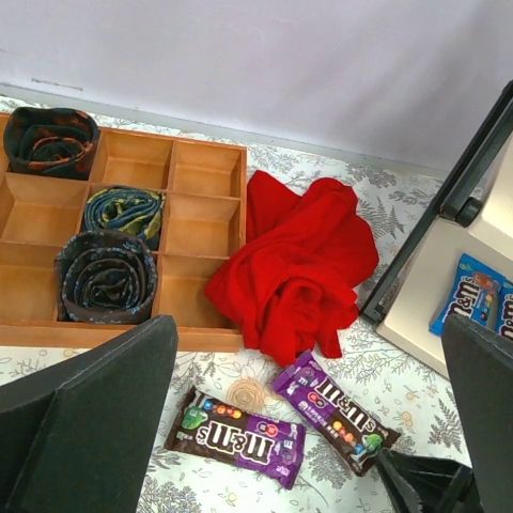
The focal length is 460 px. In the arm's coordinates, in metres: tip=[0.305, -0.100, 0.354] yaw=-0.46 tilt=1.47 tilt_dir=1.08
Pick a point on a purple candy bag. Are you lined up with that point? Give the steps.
Purple candy bag: pixel (223, 433)
Going straight down, the gripper lands at: (212, 481)
Offset right in the image: about 0.004 m
Offset up in the image: about 0.039 m
Image right, in the arm's axes = (cos(yaw), sin(yaw)) = (cos(-0.46), sin(-0.46)) = (0.896, -0.444)
Image up, in the arm's axes = (-sin(yaw), cos(yaw)) = (0.444, 0.896)
Move = offset right * image right + offset up * image up = 0.004 * (0.896, -0.444) + 0.039 * (0.444, 0.896) = (0.021, 0.033) m
New position = tip + move = (0.305, -0.100) + (0.021, 0.033) = (0.326, -0.067) m
Distance to move = sqrt(0.021^2 + 0.033^2) = 0.039 m
Lined up (within 0.02 m)? 0.039 >= 0.02, so no
